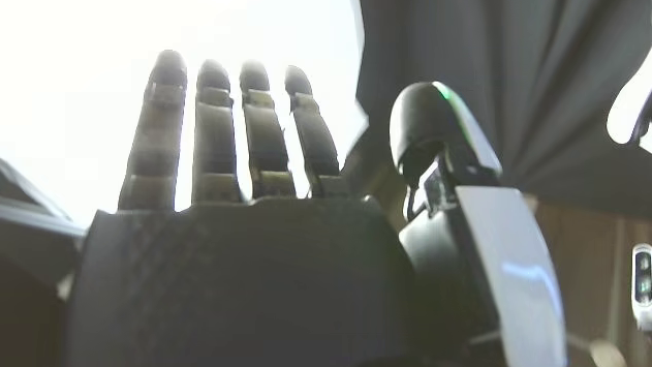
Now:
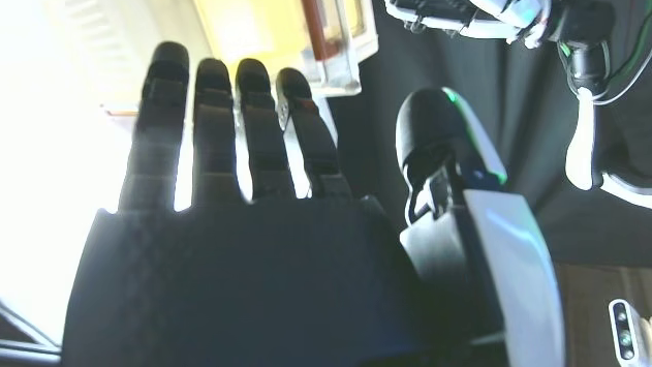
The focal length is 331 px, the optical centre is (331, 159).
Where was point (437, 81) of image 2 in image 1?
out of view
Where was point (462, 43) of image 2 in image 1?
out of view
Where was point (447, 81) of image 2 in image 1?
out of view
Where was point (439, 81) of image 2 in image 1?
out of view
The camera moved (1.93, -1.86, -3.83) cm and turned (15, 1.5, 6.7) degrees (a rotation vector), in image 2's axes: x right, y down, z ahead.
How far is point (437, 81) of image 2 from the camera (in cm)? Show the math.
Match in image 1: out of view, so can't triangulate
Depth ≈ 78.6 cm
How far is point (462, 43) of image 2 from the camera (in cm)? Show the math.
Match in image 1: out of view, so can't triangulate
Depth ≈ 72.7 cm
